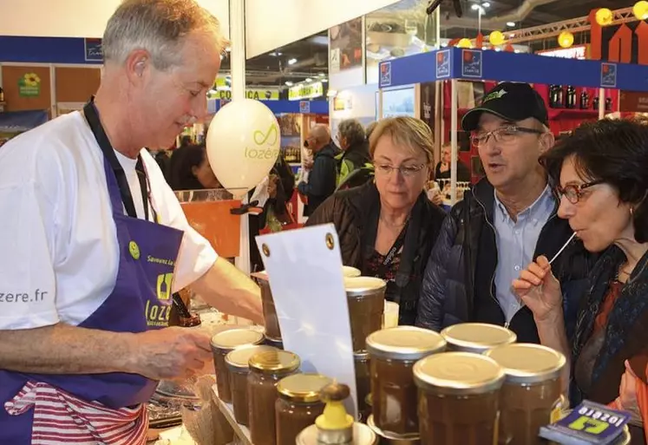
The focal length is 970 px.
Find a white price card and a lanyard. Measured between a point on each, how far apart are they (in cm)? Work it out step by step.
White price card: pixel (311, 300), depth: about 125.8 cm
Lanyard: pixel (117, 166), depth: about 153.3 cm
Difference in the image plane: about 36.5 cm
Depth difference = 153.3 - 125.8 = 27.5 cm
Straight-line distance = sqrt(difference in the image plane^2 + depth difference^2) = sqrt(36.5^2 + 27.5^2) = 45.7 cm
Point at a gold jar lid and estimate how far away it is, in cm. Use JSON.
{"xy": [458, 373], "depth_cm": 109.1}
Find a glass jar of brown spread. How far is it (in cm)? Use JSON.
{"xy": [398, 375], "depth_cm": 115.7}
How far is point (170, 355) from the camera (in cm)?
139.3
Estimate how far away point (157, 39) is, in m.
1.500
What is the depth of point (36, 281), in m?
1.382
